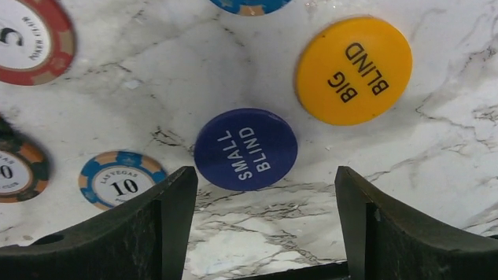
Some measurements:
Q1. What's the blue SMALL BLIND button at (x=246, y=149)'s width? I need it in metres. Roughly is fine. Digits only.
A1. 0.05

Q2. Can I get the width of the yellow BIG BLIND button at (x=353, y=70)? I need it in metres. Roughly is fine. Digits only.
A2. 0.05

